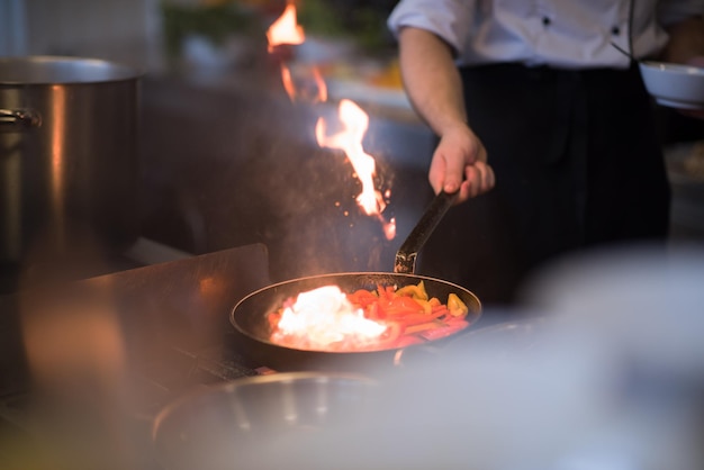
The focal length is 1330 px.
Question: Work out how far the frying pan is from the camera's viewpoint. Reply in plain English.
Answer: Estimated at 1.59 m.

